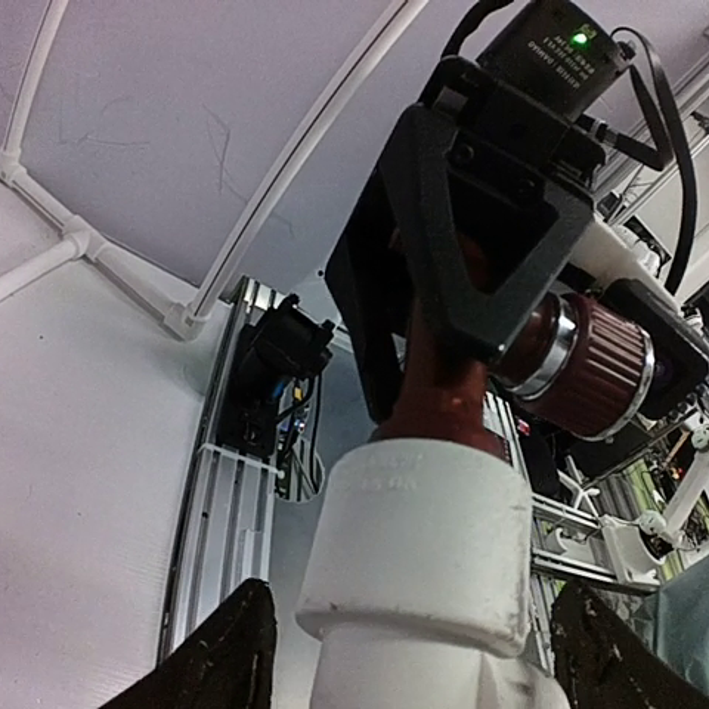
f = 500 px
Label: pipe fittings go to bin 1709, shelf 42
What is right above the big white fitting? A dark red pipe-like part is right above the white fitting, joined to it.
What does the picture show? A close-up from a gripper camera shows a white plastic pipe fitting joined to a dark red part, with a black robot gripper, metal rails and white panels around it.
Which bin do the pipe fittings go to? Bin 1709.
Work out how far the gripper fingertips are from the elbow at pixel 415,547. 1.5 inches
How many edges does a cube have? A cube has 12 edges.
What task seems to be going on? Robot grippers seem to be handling or assembling plastic pipe fittings.
